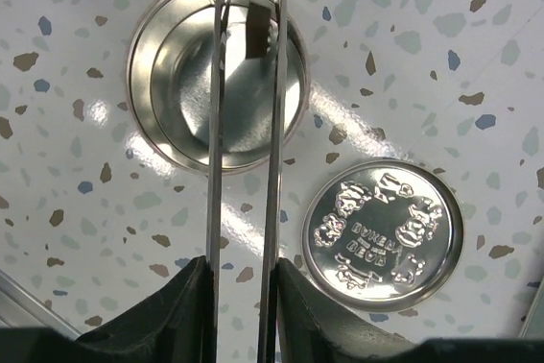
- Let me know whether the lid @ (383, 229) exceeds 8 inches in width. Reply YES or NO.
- NO
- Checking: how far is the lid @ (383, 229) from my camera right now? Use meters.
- The depth is 0.336 meters.
